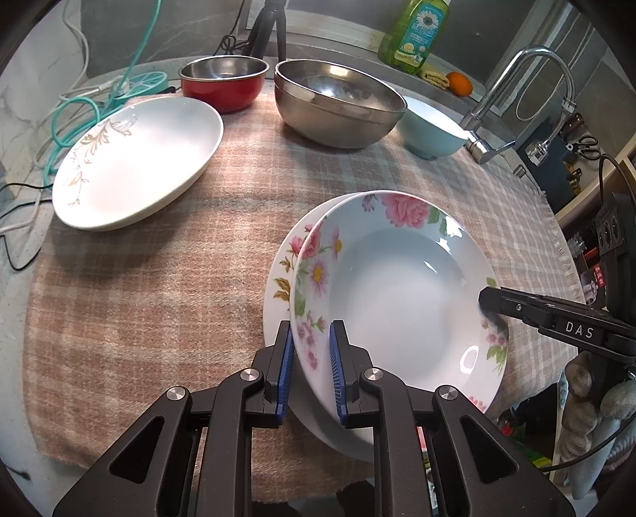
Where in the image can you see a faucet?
[494,92]

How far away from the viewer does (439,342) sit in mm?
164

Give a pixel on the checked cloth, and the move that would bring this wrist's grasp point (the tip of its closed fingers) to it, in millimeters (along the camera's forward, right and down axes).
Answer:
[158, 278], offset (17, -108, -25)

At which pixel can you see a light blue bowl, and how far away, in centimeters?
(429, 131), 23.6 centimeters

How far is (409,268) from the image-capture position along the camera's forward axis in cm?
18.4

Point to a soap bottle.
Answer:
(417, 31)

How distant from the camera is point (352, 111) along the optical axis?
0.174 m

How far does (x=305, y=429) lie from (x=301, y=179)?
7.84 inches

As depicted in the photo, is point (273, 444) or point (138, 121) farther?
point (138, 121)

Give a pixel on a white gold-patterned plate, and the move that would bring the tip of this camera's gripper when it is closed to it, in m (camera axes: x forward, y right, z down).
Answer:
(134, 158), offset (0.051, -0.181, -0.141)

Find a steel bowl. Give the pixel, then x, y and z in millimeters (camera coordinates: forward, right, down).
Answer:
[338,103], at (169, 20, -131)

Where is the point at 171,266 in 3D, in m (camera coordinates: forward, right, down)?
(0.153, -0.101, 0.002)

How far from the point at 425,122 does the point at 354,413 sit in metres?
0.293

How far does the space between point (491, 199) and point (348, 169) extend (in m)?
0.264

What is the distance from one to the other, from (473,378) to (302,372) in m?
0.135

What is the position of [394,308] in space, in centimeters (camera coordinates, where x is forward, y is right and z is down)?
(16.7, 5.8, 3.2)

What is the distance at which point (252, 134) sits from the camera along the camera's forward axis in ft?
0.747

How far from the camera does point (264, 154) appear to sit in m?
0.217

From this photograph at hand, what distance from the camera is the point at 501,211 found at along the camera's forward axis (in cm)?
30.5

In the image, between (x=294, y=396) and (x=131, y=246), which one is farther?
(x=131, y=246)

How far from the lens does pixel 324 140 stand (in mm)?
217

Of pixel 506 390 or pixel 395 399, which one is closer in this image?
pixel 395 399

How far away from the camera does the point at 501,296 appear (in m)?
0.146
